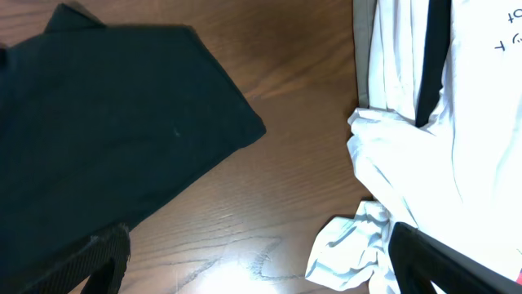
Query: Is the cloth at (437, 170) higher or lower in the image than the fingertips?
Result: higher
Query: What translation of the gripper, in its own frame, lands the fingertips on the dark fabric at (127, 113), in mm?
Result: left by 176 mm / down by 36 mm / forward by 264 mm
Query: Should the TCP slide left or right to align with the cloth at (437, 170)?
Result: right
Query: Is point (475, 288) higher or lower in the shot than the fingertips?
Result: lower
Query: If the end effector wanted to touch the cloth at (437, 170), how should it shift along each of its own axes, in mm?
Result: right by 194 mm / down by 72 mm / forward by 179 mm
